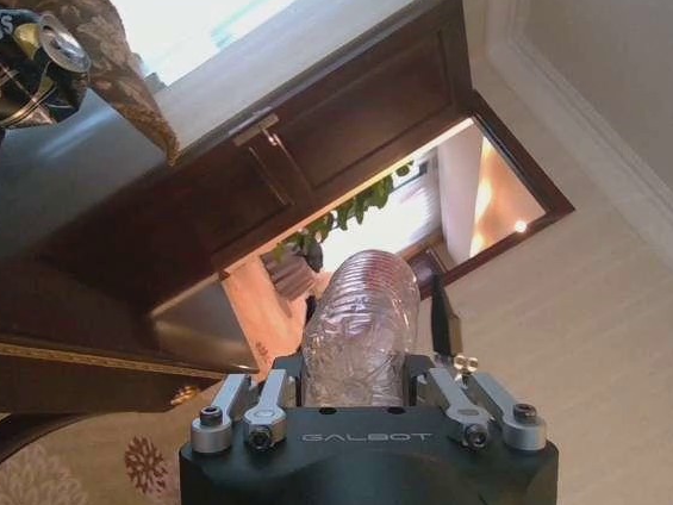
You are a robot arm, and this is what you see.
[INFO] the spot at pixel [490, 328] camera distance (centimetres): 225
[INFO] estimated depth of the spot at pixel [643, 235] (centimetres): 223
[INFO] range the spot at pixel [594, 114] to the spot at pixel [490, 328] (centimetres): 122
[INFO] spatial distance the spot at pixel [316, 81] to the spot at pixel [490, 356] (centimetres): 152
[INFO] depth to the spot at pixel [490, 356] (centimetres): 223
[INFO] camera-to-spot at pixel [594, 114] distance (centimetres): 240
